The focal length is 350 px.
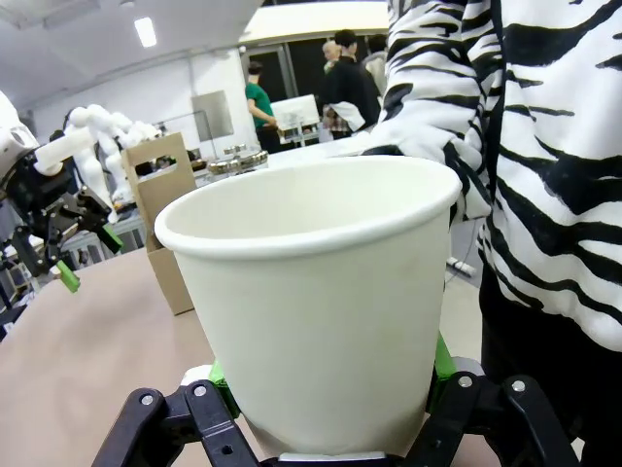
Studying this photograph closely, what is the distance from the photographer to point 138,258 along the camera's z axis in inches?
27.79

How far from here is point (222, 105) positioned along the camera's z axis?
5.739 meters

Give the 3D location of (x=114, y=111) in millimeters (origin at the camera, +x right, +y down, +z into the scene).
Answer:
(-3412, -2236, 5183)

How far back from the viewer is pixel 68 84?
4.384m

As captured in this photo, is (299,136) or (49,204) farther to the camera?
(299,136)

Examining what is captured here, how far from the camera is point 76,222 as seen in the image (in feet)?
1.278

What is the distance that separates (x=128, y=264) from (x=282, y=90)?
609.9cm

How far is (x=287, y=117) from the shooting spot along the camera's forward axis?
4.903 m

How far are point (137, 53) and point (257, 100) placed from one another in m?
2.307

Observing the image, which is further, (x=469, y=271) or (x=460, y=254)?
(x=460, y=254)

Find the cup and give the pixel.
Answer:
(311, 291)

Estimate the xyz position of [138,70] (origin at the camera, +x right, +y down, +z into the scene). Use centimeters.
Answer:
(-300.6, -295.7, 515.1)

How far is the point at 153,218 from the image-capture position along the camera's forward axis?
452mm

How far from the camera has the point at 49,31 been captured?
2.254 meters

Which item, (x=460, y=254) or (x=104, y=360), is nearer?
(x=104, y=360)

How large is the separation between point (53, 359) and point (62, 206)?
21.0 cm

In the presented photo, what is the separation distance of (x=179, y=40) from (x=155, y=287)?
17.220 ft

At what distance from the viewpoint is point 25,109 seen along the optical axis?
446.6cm
